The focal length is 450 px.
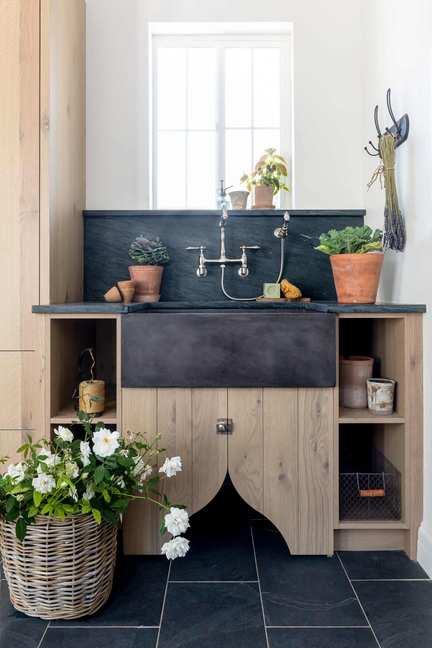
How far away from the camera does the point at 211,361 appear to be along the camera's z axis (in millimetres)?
1484

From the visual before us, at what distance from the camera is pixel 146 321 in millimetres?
1484

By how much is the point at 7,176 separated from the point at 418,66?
60.3 inches

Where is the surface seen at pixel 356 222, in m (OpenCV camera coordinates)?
(0.70, -0.50, 2.22)

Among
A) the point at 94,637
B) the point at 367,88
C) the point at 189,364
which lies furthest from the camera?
the point at 367,88

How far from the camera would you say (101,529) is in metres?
1.28

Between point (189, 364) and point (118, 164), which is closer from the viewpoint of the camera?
point (189, 364)

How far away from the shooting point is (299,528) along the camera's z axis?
1.53m

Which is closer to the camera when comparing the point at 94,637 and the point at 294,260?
the point at 94,637

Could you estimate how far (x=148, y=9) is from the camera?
7.51 ft

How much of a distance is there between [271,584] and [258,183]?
1736 millimetres

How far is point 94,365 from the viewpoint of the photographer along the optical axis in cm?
218

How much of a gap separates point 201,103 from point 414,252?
4.93 feet

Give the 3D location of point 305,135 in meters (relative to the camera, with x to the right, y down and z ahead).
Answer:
(0.46, -0.97, 2.29)

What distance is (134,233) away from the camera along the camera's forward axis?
2221 mm

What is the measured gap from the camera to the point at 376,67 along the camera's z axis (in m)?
2.02

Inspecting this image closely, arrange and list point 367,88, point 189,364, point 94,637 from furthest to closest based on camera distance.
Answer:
point 367,88 > point 189,364 > point 94,637

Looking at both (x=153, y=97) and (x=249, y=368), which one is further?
(x=153, y=97)

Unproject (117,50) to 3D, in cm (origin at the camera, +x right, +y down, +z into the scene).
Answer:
(-51, -140, 228)

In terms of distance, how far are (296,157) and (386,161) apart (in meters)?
0.65

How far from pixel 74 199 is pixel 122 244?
12.0 inches

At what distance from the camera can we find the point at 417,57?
1.57 metres

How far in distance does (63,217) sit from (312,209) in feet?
3.87
